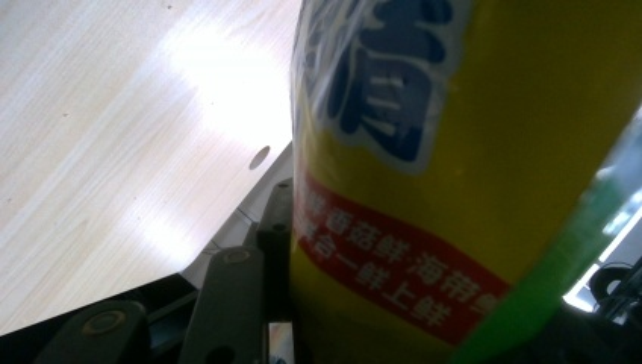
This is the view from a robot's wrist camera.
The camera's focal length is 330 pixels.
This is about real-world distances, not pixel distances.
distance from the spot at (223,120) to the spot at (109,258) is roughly 200 mm
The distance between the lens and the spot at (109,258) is 366 mm.
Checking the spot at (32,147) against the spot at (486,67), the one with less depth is the spot at (486,67).
